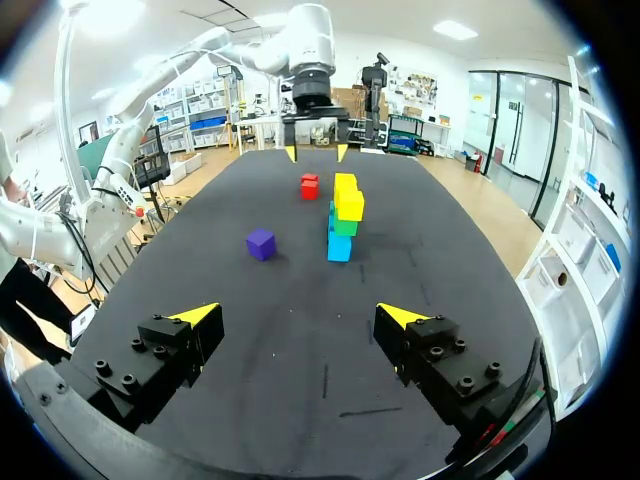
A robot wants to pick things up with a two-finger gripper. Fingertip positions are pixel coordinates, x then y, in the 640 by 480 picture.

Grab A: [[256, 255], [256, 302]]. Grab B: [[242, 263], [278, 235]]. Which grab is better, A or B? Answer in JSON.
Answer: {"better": "B", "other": "finger_hits_object"}

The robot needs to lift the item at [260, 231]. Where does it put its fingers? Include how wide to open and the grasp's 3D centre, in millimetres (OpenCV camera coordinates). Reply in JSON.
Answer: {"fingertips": [[240, 261], [280, 237]], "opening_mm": 74, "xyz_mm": [-65, 23, 304]}

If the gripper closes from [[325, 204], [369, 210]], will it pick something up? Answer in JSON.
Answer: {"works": true}

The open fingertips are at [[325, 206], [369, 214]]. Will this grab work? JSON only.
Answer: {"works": true}

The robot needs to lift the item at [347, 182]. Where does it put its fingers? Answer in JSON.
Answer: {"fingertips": [[327, 205], [365, 209]]}

